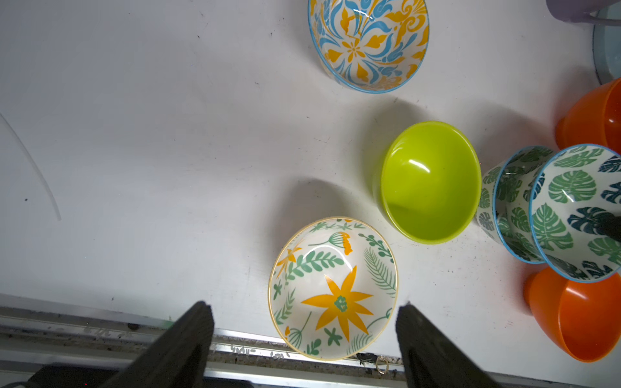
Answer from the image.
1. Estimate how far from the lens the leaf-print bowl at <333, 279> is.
23.8 cm.
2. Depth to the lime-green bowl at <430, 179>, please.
24.9 cm.
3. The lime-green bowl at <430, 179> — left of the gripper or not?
No.
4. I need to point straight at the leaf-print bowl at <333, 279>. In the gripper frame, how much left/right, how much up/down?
2.8 cm right; 10.1 cm down.
